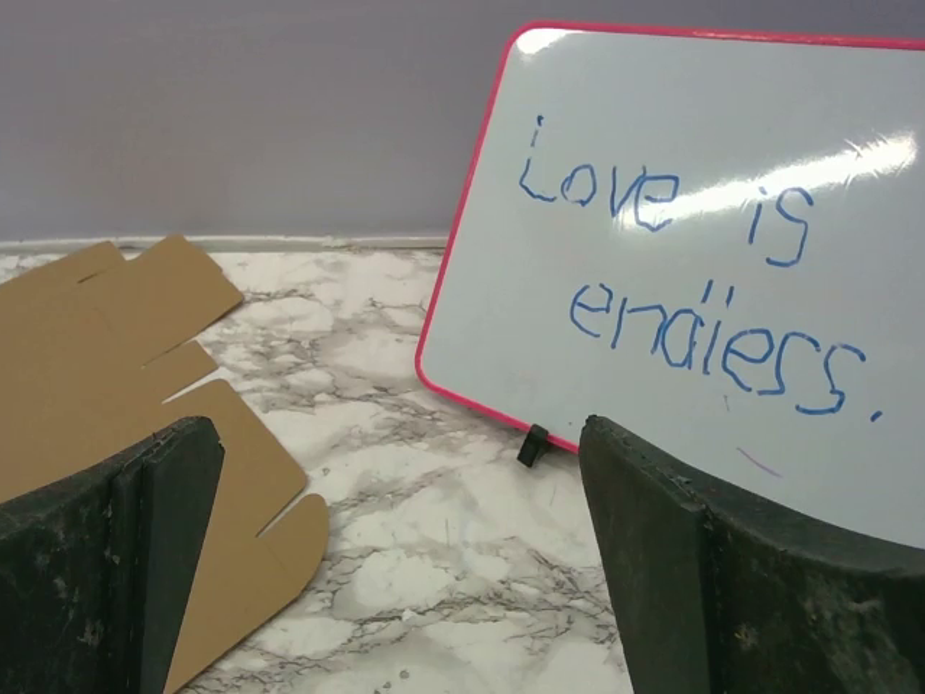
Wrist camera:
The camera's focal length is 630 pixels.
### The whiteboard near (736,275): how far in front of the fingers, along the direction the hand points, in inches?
8.4 inches.

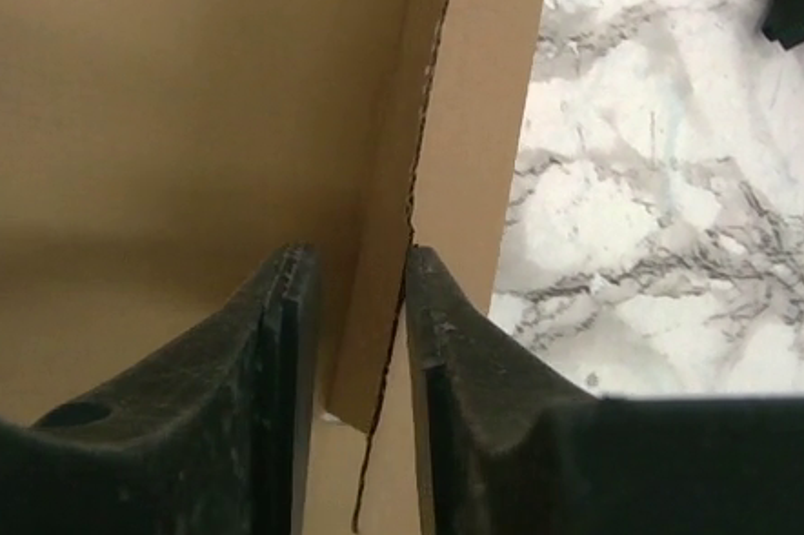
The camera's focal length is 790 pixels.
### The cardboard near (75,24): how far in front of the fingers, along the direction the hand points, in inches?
3.4 inches.

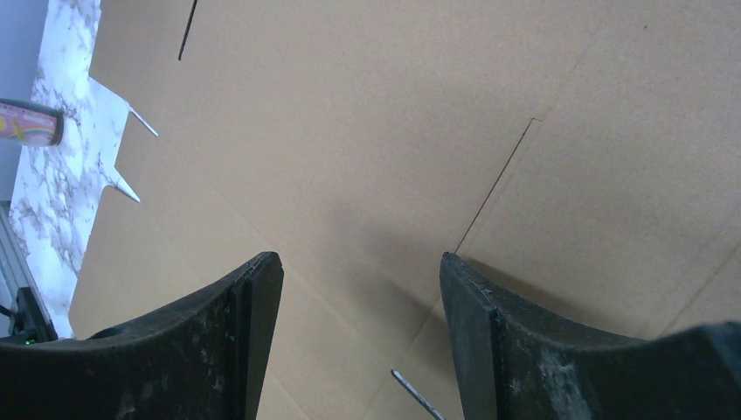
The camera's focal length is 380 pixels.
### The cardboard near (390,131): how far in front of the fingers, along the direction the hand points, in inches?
2.4 inches.

